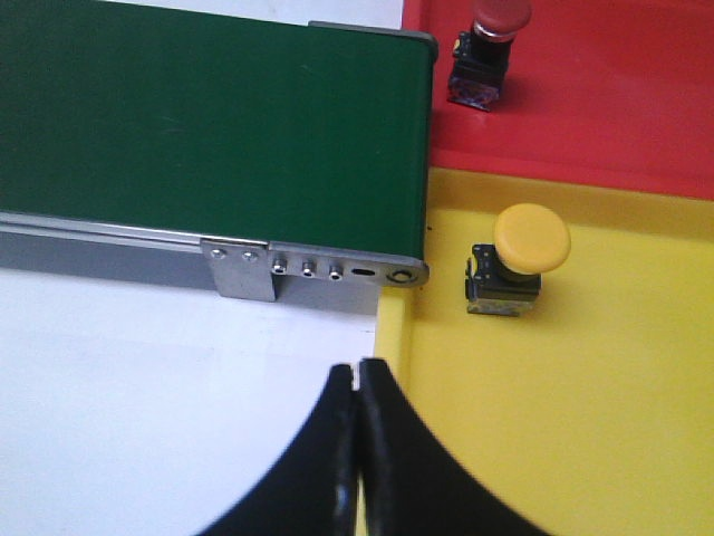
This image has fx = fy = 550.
which way does the red tray at x=606, y=105 move in the image to get to the yellow button at x=531, y=237, up or down? down
With the wrist camera held in place, toward which side should the yellow tray at x=573, y=404 be moved to centre it horizontally in the image? left
In this wrist photo, which way must the red button at x=502, y=17 be shifted sideways to sit at the horizontal centre? left
Measured from the camera's view, what's the offset of the red tray at x=606, y=105 from the red button at x=502, y=17 in left/right, up/down and forward/back? Use centimetres. A rough figure will do. right: 10 centimeters, down: 3 centimeters, forward: 8 centimeters
Is the width of the yellow button at x=531, y=237 over 5 centimeters? no
Is the yellow button at x=531, y=237 at a smaller or larger distance from the camera than the red tray at x=606, y=105? Say closer or farther. closer
with the red tray at x=606, y=105 as reference, is the yellow tray at x=573, y=404 up or down in the image down
